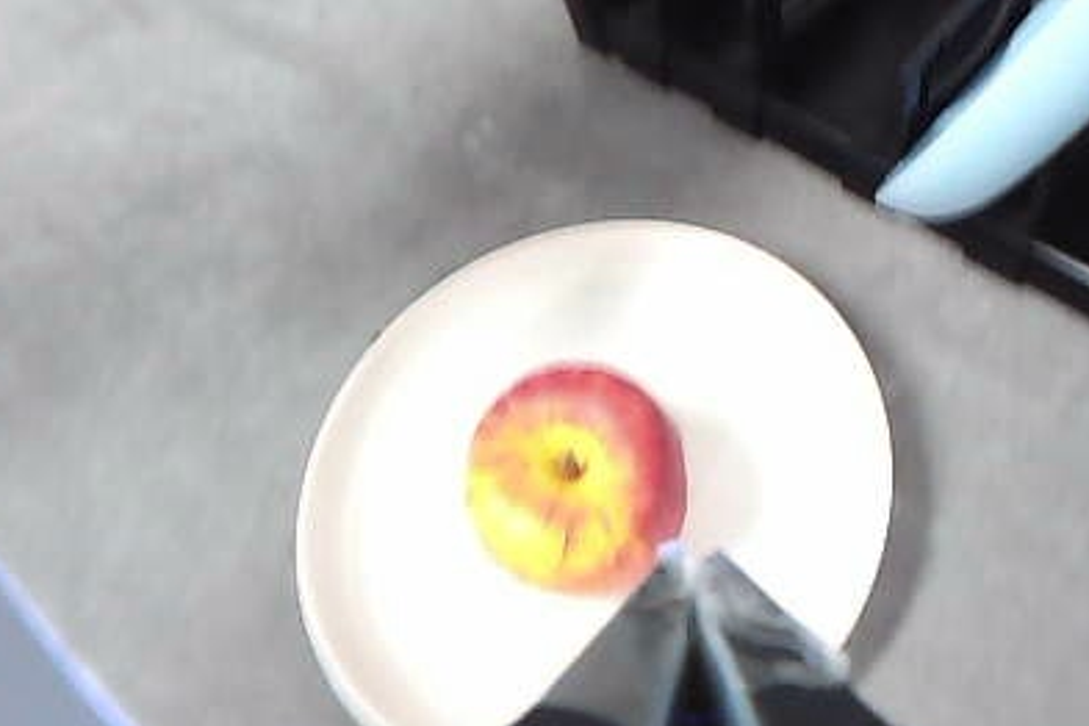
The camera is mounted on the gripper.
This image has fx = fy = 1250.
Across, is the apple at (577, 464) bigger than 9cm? nope
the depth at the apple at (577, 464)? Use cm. 37.2cm
